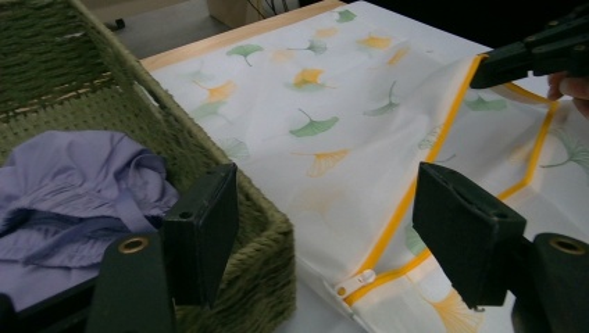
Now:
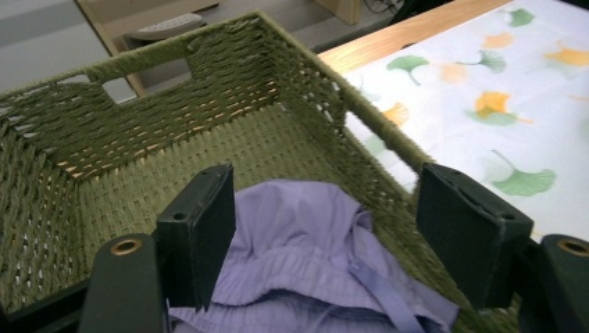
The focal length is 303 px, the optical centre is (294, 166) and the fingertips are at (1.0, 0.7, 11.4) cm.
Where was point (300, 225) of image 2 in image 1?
[67, 162]
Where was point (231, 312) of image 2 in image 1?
out of view
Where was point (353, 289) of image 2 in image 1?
[98, 204]
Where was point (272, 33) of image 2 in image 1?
[80, 13]
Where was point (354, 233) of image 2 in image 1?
[132, 170]
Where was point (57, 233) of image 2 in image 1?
out of view
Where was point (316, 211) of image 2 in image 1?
[89, 150]
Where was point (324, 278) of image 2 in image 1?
[74, 200]
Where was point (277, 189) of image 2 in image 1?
[52, 136]
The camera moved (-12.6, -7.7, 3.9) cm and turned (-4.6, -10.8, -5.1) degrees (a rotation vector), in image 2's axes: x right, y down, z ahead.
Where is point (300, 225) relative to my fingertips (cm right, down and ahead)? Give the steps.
Match in image 1: (67, 162)
Lens distortion: small
Corrected for the turn = (67, 162) rotated by (4.6, 10.8, 5.1) degrees = (147, 124)
Disparity in x = 147 - 300 = -153 px
Pixels from centre = 147 - 294 = -147 px
Depth = (focal length * move right - pixels from centre * move ahead) / disparity = (303 * (-12.6) - (-147) * 3.9) / (-153) = (-3817.8 - (-573.3)) / (-153) = -3244.5 / (-153) = 21.2 cm
Right of the camera = (x - centre x) * depth / focal length = (300 - 294) * 21.2 / 303 = 0.4 cm
Down from the camera = (y - centre y) * depth / focal length = (225 - 166) * 21.2 / 303 = 4.1 cm
From the fingertips = (right, down, depth) - fingertips = (0.4, 4.1, 21.2) - (1.0, 0.7, 11.4) = (-0.6, 3.4, 9.8) cm
Between the fingers? no
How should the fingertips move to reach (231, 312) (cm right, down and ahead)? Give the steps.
Match in image 1: out of view, so can't triangulate
Depth ≈ 19.5 cm
Right of the camera = (x - centre x) * depth / focal length = (231 - 294) * 19.5 / 303 = -4.1 cm
Down from the camera = (y - centre y) * depth / focal length = (312 - 166) * 19.5 / 303 = 9.4 cm
From the fingertips = (right, down, depth) - fingertips = (-4.1, 9.4, 19.5) - (1.0, 0.7, 11.4) = (-5.1, 8.7, 8.1) cm
Between the fingers? no
